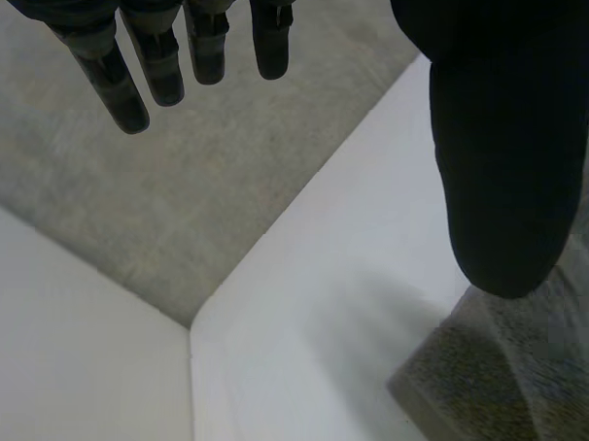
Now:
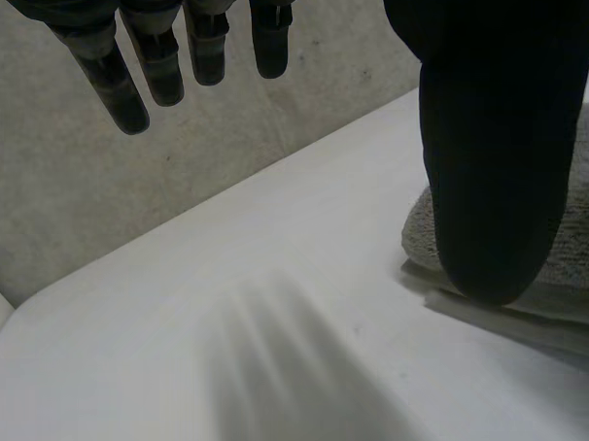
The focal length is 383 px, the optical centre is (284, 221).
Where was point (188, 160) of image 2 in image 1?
[292, 135]
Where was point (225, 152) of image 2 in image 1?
[324, 113]
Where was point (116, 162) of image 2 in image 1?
[227, 162]
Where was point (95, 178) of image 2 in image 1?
[214, 184]
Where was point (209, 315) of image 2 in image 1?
[430, 263]
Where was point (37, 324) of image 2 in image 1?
[224, 335]
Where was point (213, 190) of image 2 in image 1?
[325, 157]
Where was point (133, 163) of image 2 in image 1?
[243, 157]
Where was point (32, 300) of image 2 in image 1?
[201, 317]
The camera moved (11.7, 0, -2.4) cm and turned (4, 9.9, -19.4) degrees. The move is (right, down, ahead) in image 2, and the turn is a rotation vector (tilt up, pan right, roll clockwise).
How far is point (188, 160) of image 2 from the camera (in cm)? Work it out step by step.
In image 1: (292, 135)
Lens distortion: small
Corrected for the turn = (292, 135) rotated by (-4, -9.9, 19.4) degrees = (251, 158)
Disparity in x = 251 - 188 = 63 px
Pixels from centre = 251 - 284 = -33 px
Depth = (focal length * move right - pixels from centre * move ahead) / disparity = (383 * 11.7 - (-33) * (-2.4)) / 63 = (4481.1 - 79.2) / 63 = 4401.9 / 63 = 69.9 cm
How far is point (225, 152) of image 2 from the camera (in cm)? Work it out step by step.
In image 1: (324, 113)
Lens distortion: small
Corrected for the turn = (324, 113) rotated by (-4, -9.9, 19.4) degrees = (287, 150)
Disparity in x = 287 - 225 = 62 px
Pixels from centre = 287 - 284 = 3 px
Depth = (focal length * move right - pixels from centre * move ahead) / disparity = (383 * 11.7 - 3 * (-2.4)) / 62 = (4481.1 - (-7.2)) / 62 = 4488.3 / 62 = 72.4 cm
